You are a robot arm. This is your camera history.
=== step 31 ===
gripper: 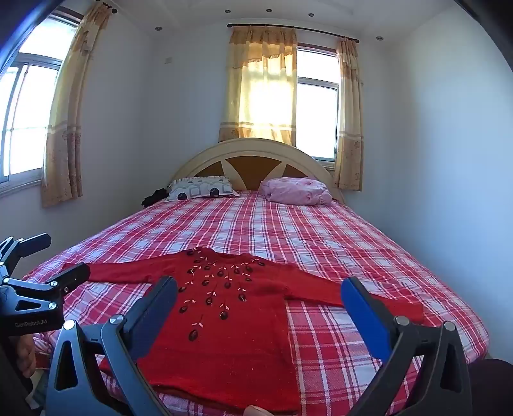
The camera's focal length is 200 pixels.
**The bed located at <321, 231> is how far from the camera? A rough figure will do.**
About 988 mm

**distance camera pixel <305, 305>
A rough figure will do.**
About 435 mm

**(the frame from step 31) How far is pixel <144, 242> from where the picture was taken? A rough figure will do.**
About 706 mm

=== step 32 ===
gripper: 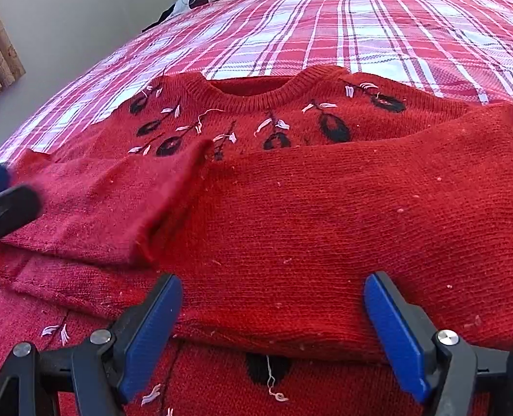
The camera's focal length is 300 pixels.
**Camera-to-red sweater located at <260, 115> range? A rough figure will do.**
About 229 mm

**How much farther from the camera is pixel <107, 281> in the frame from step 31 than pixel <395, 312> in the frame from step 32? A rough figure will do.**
329 mm

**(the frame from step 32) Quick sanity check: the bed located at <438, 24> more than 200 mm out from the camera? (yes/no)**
Yes

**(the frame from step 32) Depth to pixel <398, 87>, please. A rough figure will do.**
About 203 mm

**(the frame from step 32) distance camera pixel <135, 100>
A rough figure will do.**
About 303 mm

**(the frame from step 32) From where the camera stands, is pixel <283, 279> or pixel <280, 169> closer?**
Pixel <283, 279>

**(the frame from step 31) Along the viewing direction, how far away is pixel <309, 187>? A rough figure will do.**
About 1609 mm

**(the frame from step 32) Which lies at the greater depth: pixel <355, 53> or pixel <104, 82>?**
Pixel <104, 82>

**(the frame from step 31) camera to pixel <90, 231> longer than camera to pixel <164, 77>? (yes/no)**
No

